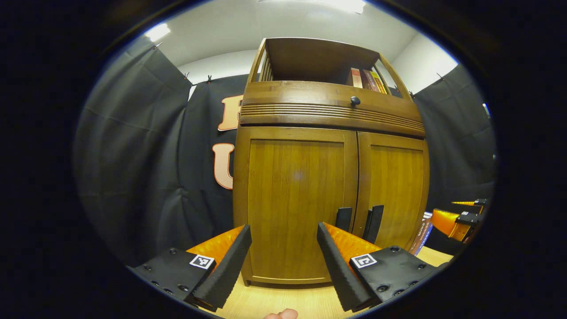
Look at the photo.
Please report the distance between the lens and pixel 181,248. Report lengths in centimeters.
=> 58.8 centimeters
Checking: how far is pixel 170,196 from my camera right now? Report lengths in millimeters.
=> 652 millimeters
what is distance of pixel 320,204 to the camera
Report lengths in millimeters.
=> 299 millimeters
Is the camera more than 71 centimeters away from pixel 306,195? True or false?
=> false
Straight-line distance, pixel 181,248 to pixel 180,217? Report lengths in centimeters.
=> 26.4 centimeters
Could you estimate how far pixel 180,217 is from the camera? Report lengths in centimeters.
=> 68.1 centimeters
